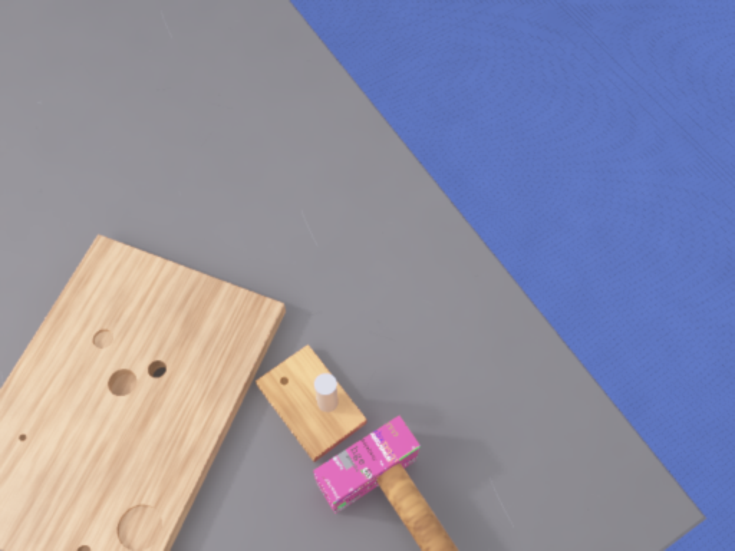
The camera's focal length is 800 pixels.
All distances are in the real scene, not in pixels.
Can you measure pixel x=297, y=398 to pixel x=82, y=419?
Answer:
Around 14 cm.
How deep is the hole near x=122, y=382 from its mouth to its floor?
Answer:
Around 1 cm.
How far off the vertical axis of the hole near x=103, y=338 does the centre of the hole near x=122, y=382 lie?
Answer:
Around 4 cm.
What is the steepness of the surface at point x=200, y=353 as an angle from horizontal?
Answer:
Around 0°.
